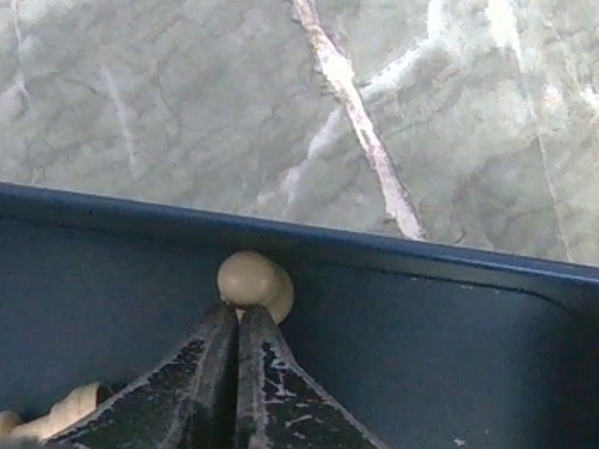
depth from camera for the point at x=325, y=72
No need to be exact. The depth is 178 millimeters.
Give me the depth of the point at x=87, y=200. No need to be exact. Roughly 114 millimeters from the viewpoint.
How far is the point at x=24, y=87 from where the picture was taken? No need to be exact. I'd estimate 179 millimeters.
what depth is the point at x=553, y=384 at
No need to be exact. Somewhere near 163 millimeters.
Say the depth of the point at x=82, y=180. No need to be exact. 174 millimeters.
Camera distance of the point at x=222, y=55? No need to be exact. It's roughly 179 millimeters from the lens.
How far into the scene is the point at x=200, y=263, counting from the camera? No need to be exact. Estimated at 169 millimeters.
